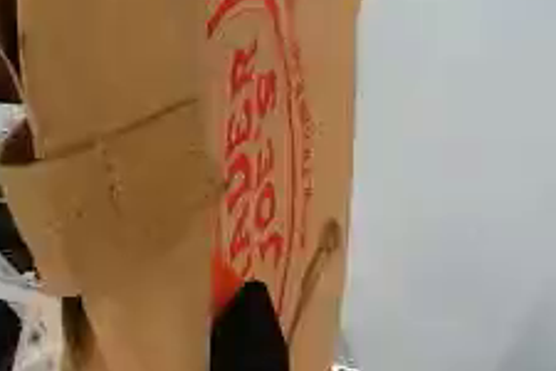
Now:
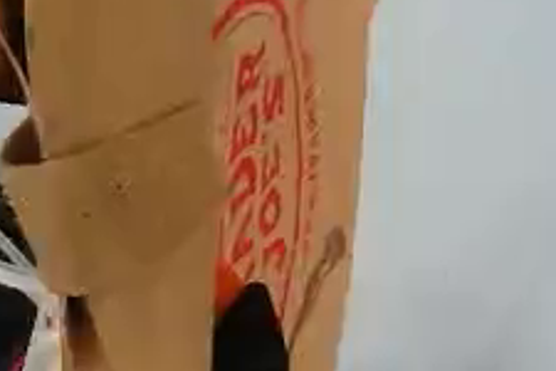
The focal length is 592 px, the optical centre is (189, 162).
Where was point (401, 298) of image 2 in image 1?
[433, 264]
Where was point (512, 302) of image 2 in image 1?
out of view
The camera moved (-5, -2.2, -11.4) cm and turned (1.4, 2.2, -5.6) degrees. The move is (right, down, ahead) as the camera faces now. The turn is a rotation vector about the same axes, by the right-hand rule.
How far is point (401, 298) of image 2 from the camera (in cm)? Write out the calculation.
Match in image 1: (433, 264)
Lens distortion: small
Corrected for the turn = (433, 264) rotated by (-1.4, -2.2, 5.6) degrees = (396, 299)
Parallax in x = 396 - 401 = -5 px, too small to triangulate
Estimated depth: about 135.2 cm
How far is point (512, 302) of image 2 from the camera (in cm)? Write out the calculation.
Match in image 1: out of view, so can't triangulate
Estimated depth: about 135.2 cm
